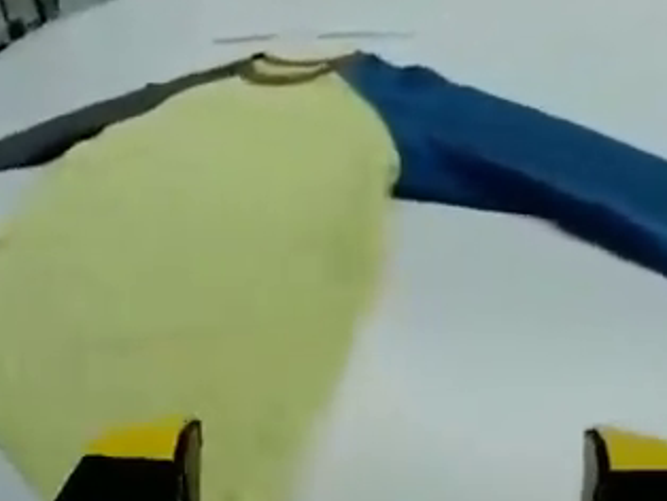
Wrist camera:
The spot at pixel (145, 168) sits 0.343 meters from the camera.
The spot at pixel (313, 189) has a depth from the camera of 0.279 meters.
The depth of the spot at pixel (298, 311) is 0.219 meters.
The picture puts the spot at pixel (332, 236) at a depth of 0.250 meters.
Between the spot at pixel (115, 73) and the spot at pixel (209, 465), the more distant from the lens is the spot at pixel (115, 73).
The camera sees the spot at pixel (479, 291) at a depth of 0.206 meters.
